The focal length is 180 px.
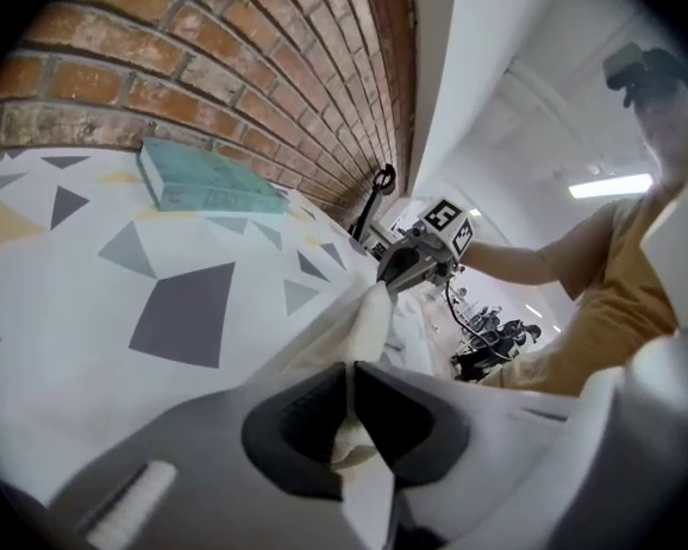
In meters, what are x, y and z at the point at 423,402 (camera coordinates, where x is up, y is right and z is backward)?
(-0.053, 0.033, -0.061)

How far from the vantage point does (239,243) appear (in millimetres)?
204

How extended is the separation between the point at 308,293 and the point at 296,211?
30.1 cm

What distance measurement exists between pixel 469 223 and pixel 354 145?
2.055 feet

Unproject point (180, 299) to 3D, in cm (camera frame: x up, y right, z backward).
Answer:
(-1.8, -12.5, -10.7)

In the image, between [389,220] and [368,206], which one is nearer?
[368,206]

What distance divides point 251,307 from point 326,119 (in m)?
0.568

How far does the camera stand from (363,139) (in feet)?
2.184

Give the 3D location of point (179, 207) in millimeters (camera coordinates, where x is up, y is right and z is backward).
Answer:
(80, -193, -157)

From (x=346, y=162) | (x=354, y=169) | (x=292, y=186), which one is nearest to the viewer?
(x=292, y=186)

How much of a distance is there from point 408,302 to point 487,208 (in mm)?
2832

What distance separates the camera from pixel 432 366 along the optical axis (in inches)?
11.88

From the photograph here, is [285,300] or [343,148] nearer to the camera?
[285,300]

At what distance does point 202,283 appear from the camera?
0.428 feet

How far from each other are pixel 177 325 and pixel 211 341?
1.03 inches

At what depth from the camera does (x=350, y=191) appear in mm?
1017

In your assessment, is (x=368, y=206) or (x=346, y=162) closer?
(x=346, y=162)

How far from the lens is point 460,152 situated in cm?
217.3

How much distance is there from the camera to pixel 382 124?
0.662 m

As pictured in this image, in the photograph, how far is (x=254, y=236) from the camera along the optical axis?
0.235 meters

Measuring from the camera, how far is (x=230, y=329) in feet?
0.400

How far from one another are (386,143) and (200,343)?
1.121 metres

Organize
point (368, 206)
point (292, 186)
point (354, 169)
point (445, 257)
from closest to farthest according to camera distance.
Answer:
point (445, 257) → point (292, 186) → point (354, 169) → point (368, 206)
